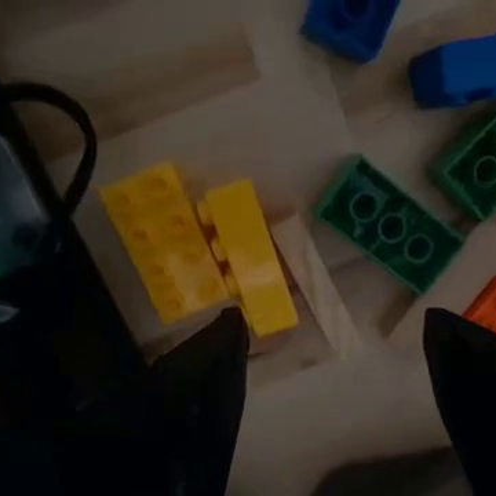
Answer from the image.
The way the yellow brick at [230, 212] must go, vertically in the frame, to land at the square blue brick at [346, 25] is up.
Moving the square blue brick at [346, 25] over to the yellow brick at [230, 212] requires a horizontal shift in the frame to the left.
If the robot picked up the yellow brick at [230, 212], it would carry it to the green brick at [368, 208] by moving it to the right in the frame.
In image terms, the vertical direction the green brick at [368, 208] must move to reach the square blue brick at [346, 25] is up.
